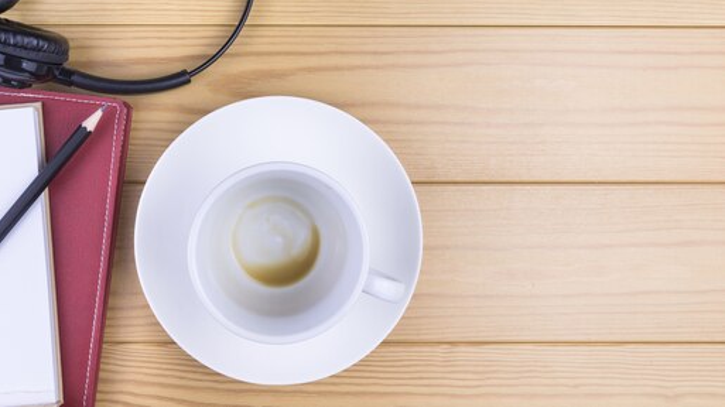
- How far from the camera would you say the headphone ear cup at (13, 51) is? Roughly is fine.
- 54 cm.
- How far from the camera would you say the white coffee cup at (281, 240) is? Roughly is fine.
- 56 cm.
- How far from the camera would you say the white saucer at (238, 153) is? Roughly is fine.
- 56 cm.
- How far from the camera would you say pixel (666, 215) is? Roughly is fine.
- 60 cm.
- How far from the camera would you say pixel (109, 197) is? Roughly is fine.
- 57 cm.
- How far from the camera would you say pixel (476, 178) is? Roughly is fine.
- 60 cm.
